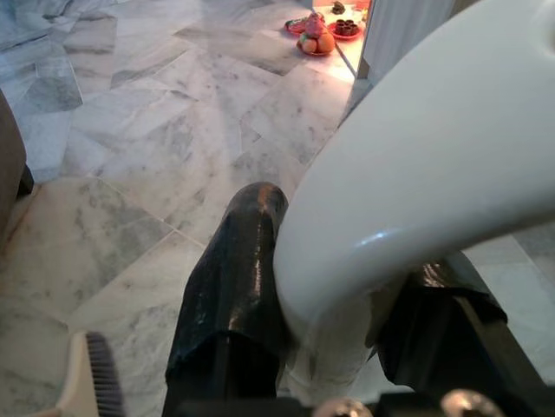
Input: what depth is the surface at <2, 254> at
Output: 890 mm
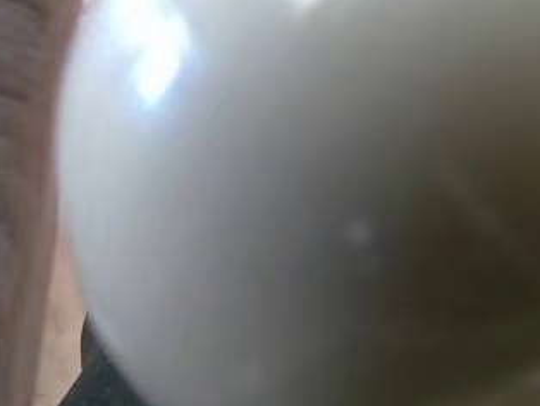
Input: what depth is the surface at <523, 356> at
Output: 64 mm
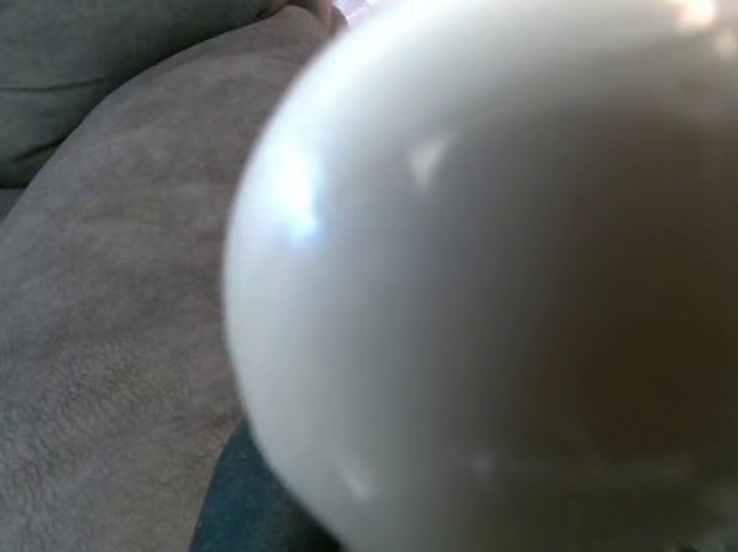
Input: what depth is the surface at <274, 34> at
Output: 553 mm
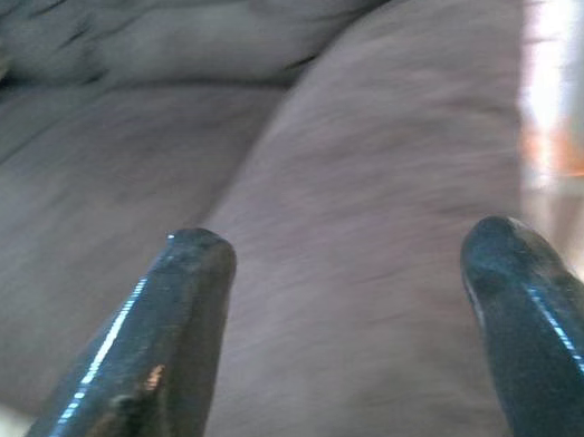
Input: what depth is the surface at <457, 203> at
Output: 292 mm
